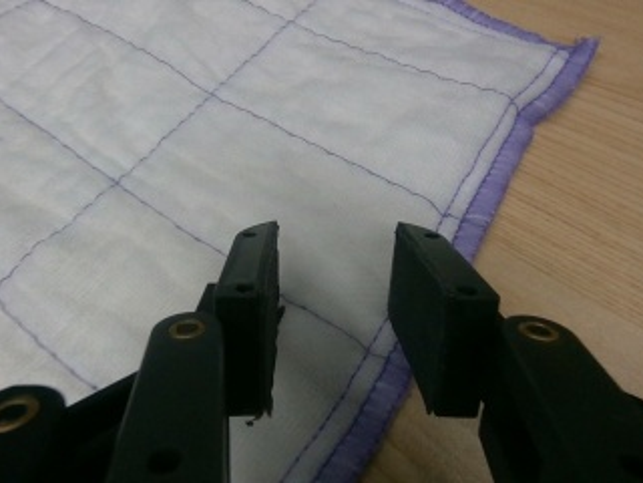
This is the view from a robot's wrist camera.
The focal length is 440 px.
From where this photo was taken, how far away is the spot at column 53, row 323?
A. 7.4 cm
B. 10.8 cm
B
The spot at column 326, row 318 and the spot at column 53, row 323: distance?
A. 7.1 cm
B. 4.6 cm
A
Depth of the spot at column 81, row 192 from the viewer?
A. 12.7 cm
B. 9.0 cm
A
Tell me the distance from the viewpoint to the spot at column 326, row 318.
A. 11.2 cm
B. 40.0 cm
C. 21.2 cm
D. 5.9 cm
A
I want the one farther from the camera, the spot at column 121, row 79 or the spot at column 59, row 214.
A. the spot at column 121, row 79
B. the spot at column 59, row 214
A
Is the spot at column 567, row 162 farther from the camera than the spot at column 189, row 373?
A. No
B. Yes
B
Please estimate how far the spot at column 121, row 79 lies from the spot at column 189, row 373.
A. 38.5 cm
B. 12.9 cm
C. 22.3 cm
B
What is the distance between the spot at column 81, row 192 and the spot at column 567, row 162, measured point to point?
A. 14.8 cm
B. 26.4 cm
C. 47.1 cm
A
